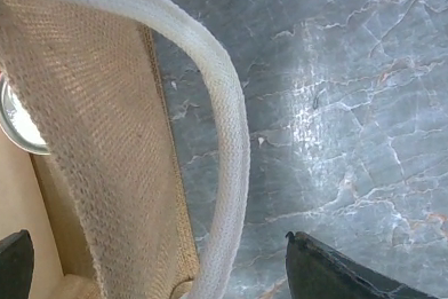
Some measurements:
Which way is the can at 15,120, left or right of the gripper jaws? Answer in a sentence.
For the can at 15,120, it's left.
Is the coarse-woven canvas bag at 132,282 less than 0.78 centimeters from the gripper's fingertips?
No
